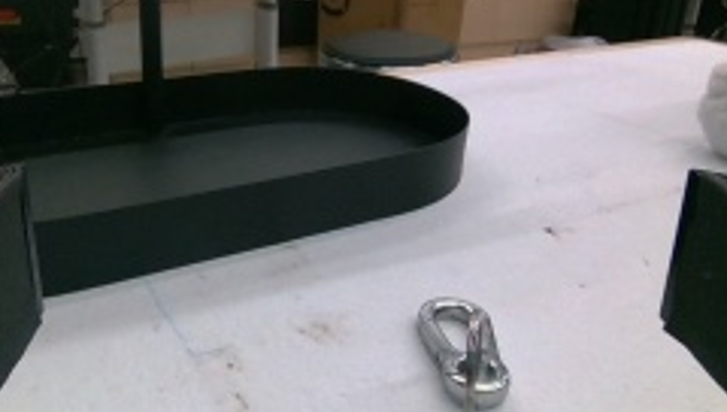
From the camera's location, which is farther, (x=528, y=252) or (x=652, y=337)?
(x=528, y=252)

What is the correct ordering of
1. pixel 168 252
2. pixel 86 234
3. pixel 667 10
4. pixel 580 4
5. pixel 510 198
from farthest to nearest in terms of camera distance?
pixel 580 4 > pixel 667 10 > pixel 510 198 > pixel 168 252 > pixel 86 234

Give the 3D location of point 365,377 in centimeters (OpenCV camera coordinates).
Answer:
(0.0, 5.1, 20.4)

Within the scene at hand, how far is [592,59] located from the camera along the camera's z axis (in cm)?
61.8

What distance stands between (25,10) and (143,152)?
2.479m

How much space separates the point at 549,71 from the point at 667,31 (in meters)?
1.079

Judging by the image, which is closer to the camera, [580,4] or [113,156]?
[113,156]

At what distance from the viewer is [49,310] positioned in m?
0.218

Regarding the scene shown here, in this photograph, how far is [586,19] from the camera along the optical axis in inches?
129.09

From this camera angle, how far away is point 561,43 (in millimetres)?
2555

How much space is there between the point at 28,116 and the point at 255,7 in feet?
5.959

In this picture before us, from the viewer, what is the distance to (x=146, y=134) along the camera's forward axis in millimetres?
364

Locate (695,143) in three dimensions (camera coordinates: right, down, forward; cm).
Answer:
(19.8, -3.8, 41.9)

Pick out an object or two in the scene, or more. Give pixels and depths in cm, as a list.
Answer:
- silver carabiner (461, 352): 21.2 cm

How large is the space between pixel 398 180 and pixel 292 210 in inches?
2.07

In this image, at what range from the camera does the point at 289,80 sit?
16.24 inches

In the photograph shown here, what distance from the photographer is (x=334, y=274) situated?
0.255 meters

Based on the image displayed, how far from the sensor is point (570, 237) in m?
0.296
